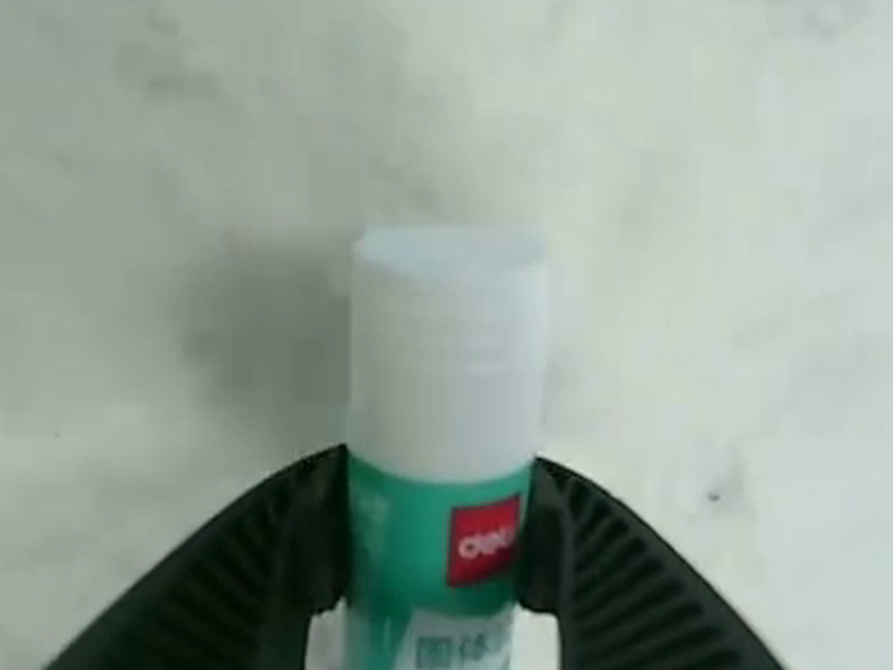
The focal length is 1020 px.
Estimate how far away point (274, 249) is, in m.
0.135
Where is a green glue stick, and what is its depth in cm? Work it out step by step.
Location: (443, 379)
Edges: (354, 552), (513, 557)
Span in pixels = sqrt((513 - 354)^2 + (557 - 552)^2) = 159 px
True span ≈ 1.9 cm
Depth = focal length * true span / span in pixels = 1020 * 1.9 / 159 = 12.2 cm
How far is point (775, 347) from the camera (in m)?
0.142
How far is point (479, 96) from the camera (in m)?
0.133
